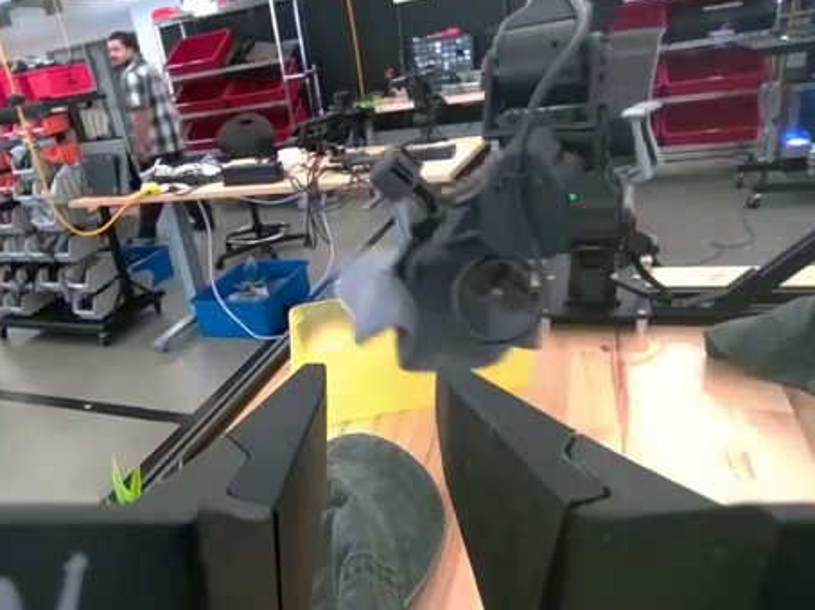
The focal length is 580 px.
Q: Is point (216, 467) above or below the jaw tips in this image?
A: Below.
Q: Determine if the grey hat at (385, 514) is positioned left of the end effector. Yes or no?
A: No.
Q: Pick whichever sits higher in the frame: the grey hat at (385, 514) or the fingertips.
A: The fingertips.
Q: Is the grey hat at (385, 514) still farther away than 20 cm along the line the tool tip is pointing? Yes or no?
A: Yes.
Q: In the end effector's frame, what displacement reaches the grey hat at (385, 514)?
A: Right: 3.0 cm / down: 25.7 cm / forward: 26.5 cm.
